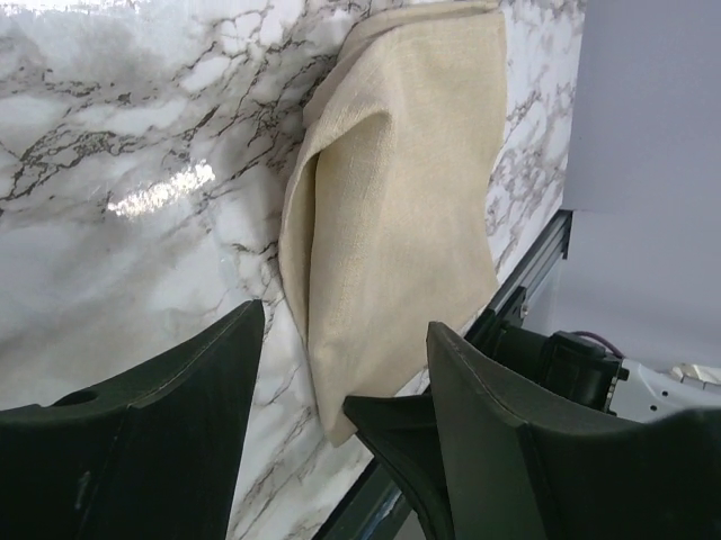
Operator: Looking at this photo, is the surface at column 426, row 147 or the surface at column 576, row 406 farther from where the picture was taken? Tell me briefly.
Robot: The farther one is the surface at column 426, row 147.
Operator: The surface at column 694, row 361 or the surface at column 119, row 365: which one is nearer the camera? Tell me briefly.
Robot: The surface at column 119, row 365 is in front.
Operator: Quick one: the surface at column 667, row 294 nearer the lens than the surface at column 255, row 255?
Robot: No.
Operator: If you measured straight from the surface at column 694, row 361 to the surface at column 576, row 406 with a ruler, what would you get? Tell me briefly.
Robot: About 878 millimeters, straight-line.
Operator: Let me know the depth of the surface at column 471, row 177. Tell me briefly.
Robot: Roughly 372 millimeters.
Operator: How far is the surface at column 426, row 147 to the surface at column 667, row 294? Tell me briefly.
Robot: That's roughly 620 millimeters.
